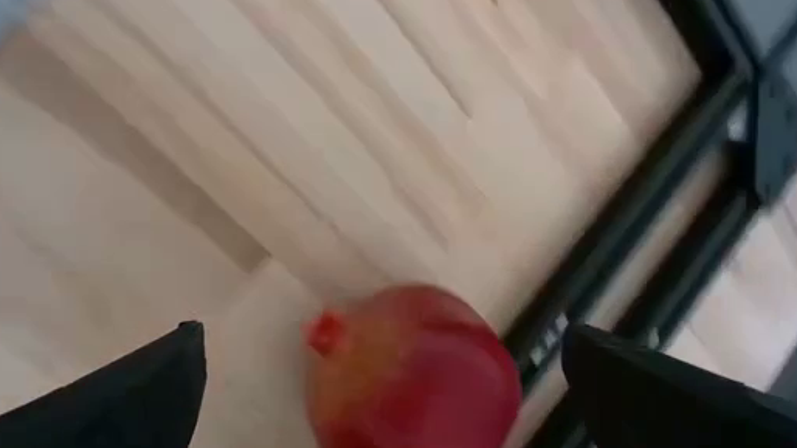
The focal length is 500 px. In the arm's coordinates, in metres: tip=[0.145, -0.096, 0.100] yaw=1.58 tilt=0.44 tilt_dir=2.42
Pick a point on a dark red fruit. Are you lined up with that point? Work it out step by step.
Dark red fruit: at (411, 383)
Going straight down, the gripper lands at: (291, 288)
Offset right in the picture ≈ 0.027 m
Offset up in the picture ≈ -0.026 m
Picture right, in the arm's axes = (cos(yaw), sin(yaw)) = (cos(1.58), sin(1.58)) = (-0.009, 1.000)
Picture up, in the arm's axes = (-sin(yaw), cos(yaw)) = (-1.000, -0.009)
Move = offset right × picture right + offset up × picture up = 0.027 × (-0.009, 1.000) + (-0.026) × (-1.000, -0.009) = (0.026, 0.027) m
Target = tip + move = (0.145, -0.096) + (0.026, 0.027) = (0.171, -0.069) m
Length of the move = √(0.026² + 0.027²) = 0.037 m
Lined up (within 0.02 m)? 0.037 ≥ 0.02, so no
